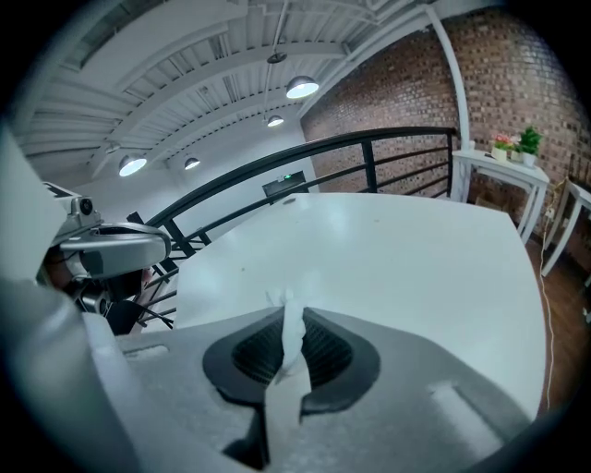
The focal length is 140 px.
Input: How do the white table at pixel [397, 249] and the spot at [211, 147] compare, which is closer to the camera?
[A] the white table at pixel [397, 249] [B] the spot at [211, 147]
Output: A
Input: How far from the camera would you say the spot at [259, 148] is?
[A] 980.5 cm [B] 469.1 cm
Output: B
Input: Range to the spot at [373, 180]?
[A] 91.8 cm [B] 43.0 cm
Output: A
Input: What distance is the spot at [361, 137] from the camera at?
[A] 74.4 cm [B] 41.7 cm
Output: A
Input: Depth to the spot at [389, 160], please.
[A] 181.4 cm [B] 377.2 cm [C] 87.2 cm [D] 41.9 cm
Output: C
Input: Estimate how far the spot at [211, 147] lies from the white table at pixel [397, 249] in the physical scene.
[A] 332.0 cm [B] 621.3 cm
Output: B
Input: The spot at [251, 298] or the spot at [305, 232]: which one is nearer the camera?
[A] the spot at [251, 298] [B] the spot at [305, 232]
Output: A
